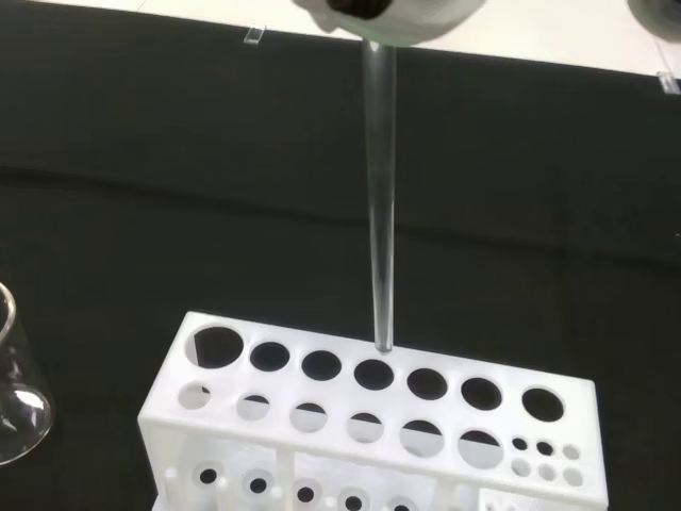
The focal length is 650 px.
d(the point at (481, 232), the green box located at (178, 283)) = No green box in view.
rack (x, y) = (362, 418)
